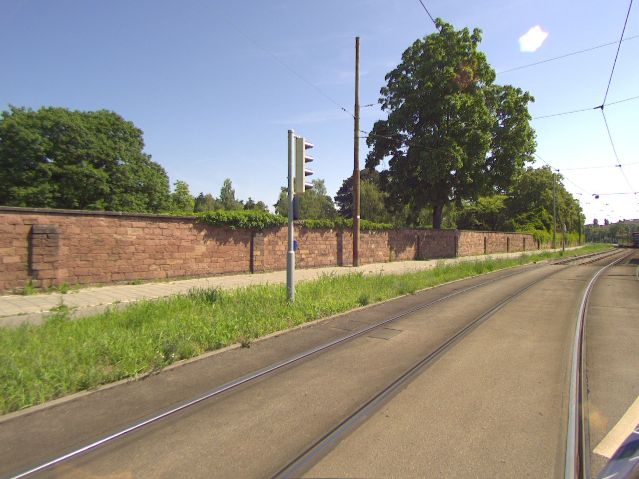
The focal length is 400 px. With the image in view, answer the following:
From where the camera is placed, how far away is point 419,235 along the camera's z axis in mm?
25471

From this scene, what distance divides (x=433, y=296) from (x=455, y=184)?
18.6 metres

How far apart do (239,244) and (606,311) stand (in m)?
11.0

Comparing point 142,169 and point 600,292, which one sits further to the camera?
point 142,169

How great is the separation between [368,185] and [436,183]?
46.0 m

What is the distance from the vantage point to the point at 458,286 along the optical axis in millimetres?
12325

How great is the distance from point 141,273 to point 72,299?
294cm

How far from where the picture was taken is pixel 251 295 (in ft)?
26.7

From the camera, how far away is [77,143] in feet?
144

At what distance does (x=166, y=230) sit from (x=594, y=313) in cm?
1143

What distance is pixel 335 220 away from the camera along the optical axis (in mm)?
18761

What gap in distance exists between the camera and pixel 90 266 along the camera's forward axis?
10.9 metres

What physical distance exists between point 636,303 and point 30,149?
168ft

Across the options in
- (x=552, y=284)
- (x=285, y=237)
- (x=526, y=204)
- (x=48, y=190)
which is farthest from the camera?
(x=526, y=204)

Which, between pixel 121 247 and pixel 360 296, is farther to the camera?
pixel 121 247

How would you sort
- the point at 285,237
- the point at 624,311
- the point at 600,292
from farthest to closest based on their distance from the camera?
the point at 285,237
the point at 600,292
the point at 624,311

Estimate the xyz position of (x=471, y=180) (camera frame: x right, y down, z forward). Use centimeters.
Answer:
(1023, -383, 2651)

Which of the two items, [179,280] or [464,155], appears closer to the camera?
[179,280]

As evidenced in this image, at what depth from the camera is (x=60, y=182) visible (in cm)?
4257

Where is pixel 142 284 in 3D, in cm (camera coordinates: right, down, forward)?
(-517, 126, 1171)

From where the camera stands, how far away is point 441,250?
28.0 meters

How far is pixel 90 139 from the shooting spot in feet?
148

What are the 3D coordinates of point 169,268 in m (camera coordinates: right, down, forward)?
(-4.73, 0.89, 12.60)
